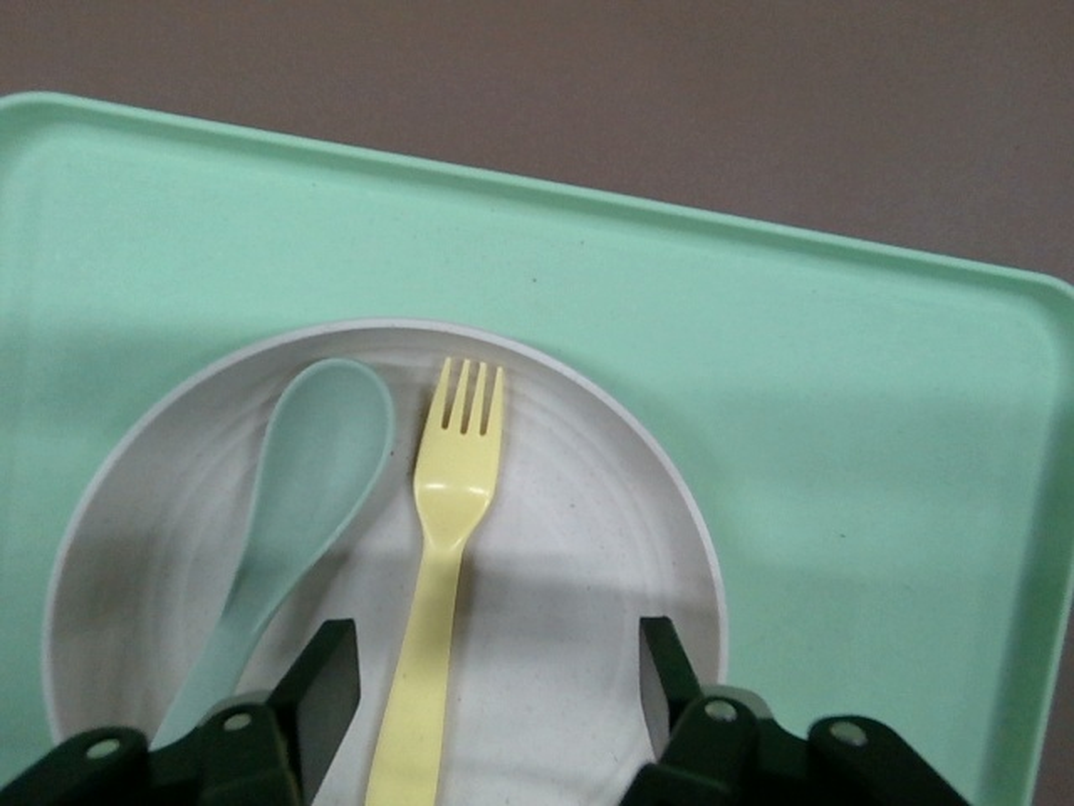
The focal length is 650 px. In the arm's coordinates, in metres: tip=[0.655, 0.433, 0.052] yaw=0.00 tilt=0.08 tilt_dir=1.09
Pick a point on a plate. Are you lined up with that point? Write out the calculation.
Plate: at (591, 544)
Going straight down, the gripper lands at: (501, 581)
Offset right in the image ~ 0.030 m
Offset up in the image ~ 0.011 m
Image right, in the arm's axes = (cos(yaw), sin(yaw)) = (cos(0.00), sin(0.00)) = (1.000, 0.000)
Image up, in the arm's axes = (-sin(yaw), cos(yaw)) = (0.000, 1.000)
Move = offset right * image right + offset up * image up = 0.030 * (1.000, 0.000) + 0.011 * (0.000, 1.000) = (0.030, 0.011) m
Goal = tip + move = (0.655, 0.433) + (0.030, 0.011) = (0.685, 0.444) m
Length of the move = sqrt(0.030**2 + 0.011**2) = 0.032 m
Lined up (within 0.02 m)? 0.032 >= 0.02, so no
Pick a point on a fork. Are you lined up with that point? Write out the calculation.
Fork: at (457, 469)
Going straight down, the gripper lands at: (501, 581)
Offset right in the image ~ -0.012 m
Offset up in the image ~ 0.039 m
Image right, in the arm's axes = (cos(yaw), sin(yaw)) = (cos(0.00), sin(0.00)) = (1.000, 0.000)
Image up, in the arm's axes = (-sin(yaw), cos(yaw)) = (0.000, 1.000)
Move = offset right * image right + offset up * image up = -0.012 * (1.000, 0.000) + 0.039 * (0.000, 1.000) = (-0.012, 0.039) m
Goal = tip + move = (0.655, 0.433) + (-0.012, 0.039) = (0.643, 0.472) m
Length of the move = sqrt((-0.012)**2 + 0.039**2) = 0.041 m
Lined up (within 0.02 m)? 0.041 >= 0.02, so no
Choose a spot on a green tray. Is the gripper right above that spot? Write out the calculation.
Green tray: at (856, 402)
Going straight down, the gripper lands at: (501, 581)
Offset right in the image ~ 0.122 m
Offset up in the image ~ 0.057 m
Image right, in the arm's axes = (cos(yaw), sin(yaw)) = (cos(0.00), sin(0.00)) = (1.000, 0.000)
Image up, in the arm's axes = (-sin(yaw), cos(yaw)) = (0.000, 1.000)
Move = offset right * image right + offset up * image up = 0.122 * (1.000, 0.000) + 0.057 * (0.000, 1.000) = (0.122, 0.057) m
Goal = tip + move = (0.655, 0.433) + (0.122, 0.057) = (0.777, 0.490) m
Length of the move = sqrt(0.122**2 + 0.057**2) = 0.135 m
Lined up (within 0.02 m)? 0.135 >= 0.02, so no
